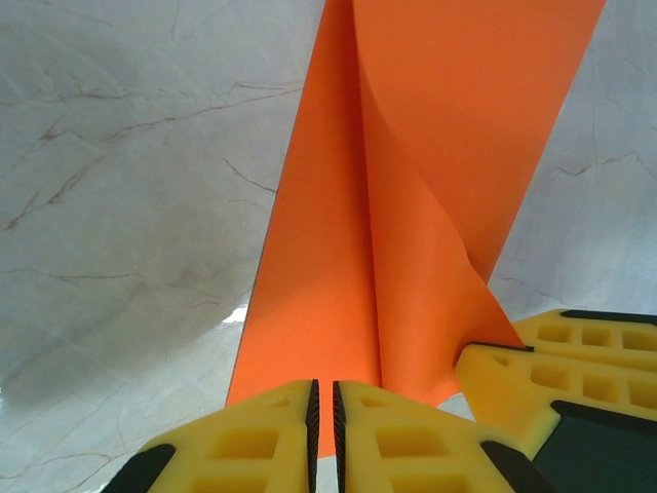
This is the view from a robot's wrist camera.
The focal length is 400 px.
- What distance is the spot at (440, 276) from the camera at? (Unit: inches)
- Depth: 4.9 in.
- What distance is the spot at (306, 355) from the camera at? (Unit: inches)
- Depth: 5.0 in.
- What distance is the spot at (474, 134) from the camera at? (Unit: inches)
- Depth: 5.4 in.
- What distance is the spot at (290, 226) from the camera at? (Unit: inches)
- Depth: 4.3 in.
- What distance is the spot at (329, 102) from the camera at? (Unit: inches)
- Depth: 4.1 in.
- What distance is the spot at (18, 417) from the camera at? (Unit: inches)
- Depth: 3.5 in.
